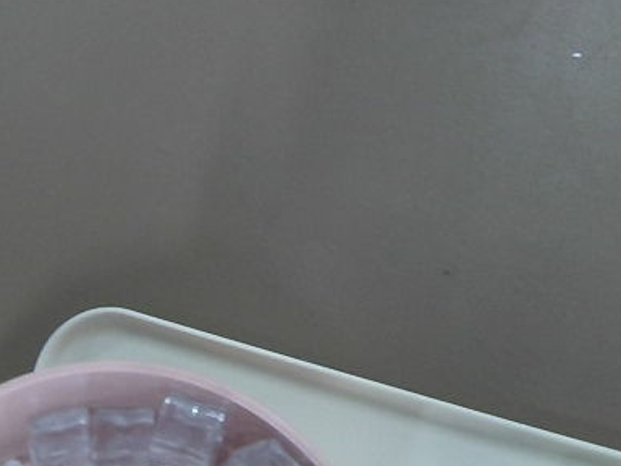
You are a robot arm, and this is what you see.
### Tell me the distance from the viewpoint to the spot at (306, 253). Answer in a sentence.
Looking through the camera, the spot at (306, 253) is about 35.7 centimetres away.

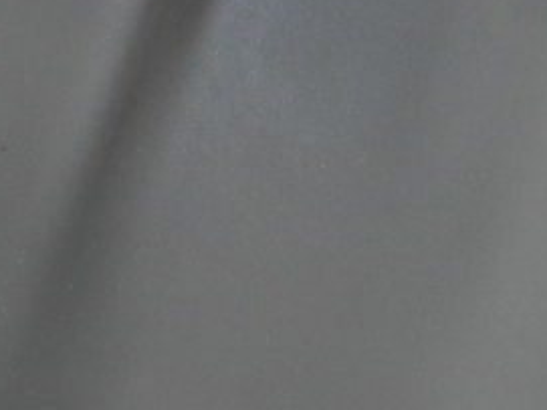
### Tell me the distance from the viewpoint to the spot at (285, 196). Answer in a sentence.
Looking through the camera, the spot at (285, 196) is about 35.2 centimetres away.

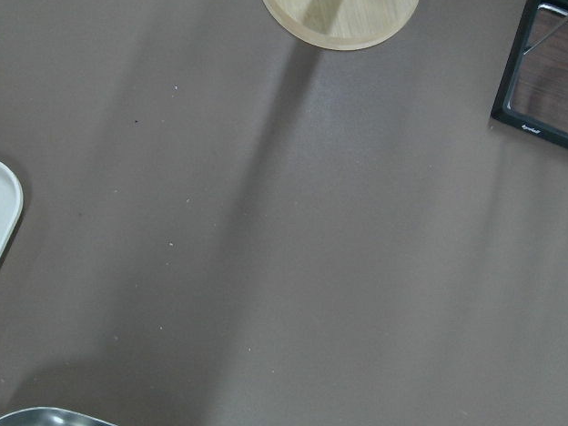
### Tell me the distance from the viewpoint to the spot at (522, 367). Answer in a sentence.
Looking through the camera, the spot at (522, 367) is about 34.1 centimetres away.

